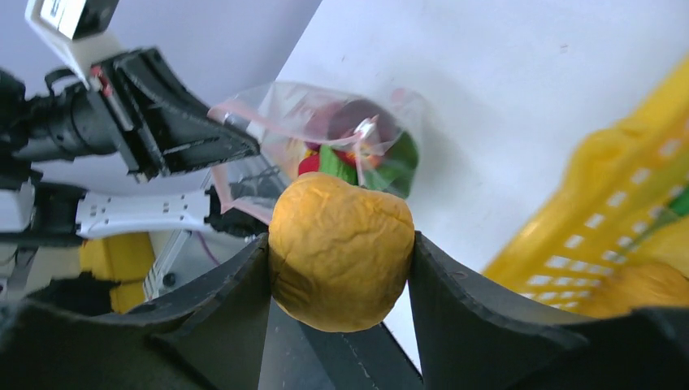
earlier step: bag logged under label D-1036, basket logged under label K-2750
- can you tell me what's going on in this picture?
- a gripper is holding a round orange-yellow object near a clear plastic bag with colorful things in it, with a yellow basket on the right and another robot arm on the left.
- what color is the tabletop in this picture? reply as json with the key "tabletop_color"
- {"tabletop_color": "white"}
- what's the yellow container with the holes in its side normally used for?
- holding or carrying things
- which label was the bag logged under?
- the bag was logged under label D-1036.
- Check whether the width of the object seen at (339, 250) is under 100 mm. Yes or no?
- yes
